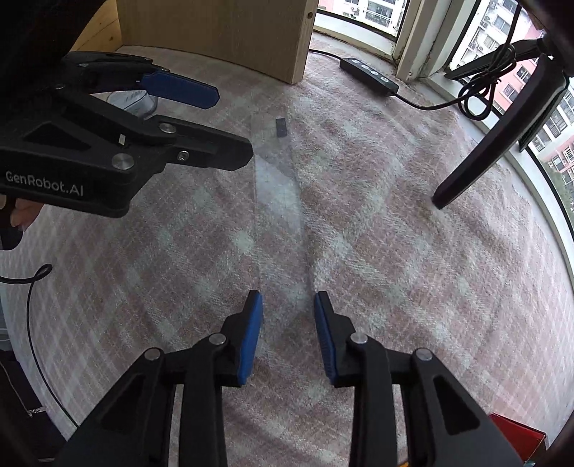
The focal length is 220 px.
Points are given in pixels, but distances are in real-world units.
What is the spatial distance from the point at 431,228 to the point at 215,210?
0.505ft

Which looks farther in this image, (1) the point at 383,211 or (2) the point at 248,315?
(1) the point at 383,211

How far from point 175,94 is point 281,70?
0.105 m

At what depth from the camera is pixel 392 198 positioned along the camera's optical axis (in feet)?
0.463

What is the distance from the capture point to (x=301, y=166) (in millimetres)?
148

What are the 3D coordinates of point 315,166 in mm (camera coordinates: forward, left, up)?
(148, -20, 51)

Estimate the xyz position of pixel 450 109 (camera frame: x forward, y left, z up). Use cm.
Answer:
(16.1, -18.1, 14.4)

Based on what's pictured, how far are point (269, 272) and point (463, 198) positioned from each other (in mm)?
169

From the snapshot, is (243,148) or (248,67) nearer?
(243,148)

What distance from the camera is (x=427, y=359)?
0.060 metres

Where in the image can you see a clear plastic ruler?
(278, 201)

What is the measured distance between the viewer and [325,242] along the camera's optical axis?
135mm

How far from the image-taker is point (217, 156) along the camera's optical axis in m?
0.093

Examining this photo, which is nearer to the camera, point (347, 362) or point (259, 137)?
point (347, 362)

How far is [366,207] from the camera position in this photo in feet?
0.458

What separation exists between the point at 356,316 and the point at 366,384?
0.237 ft

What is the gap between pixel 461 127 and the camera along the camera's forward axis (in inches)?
6.19

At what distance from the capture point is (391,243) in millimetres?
134
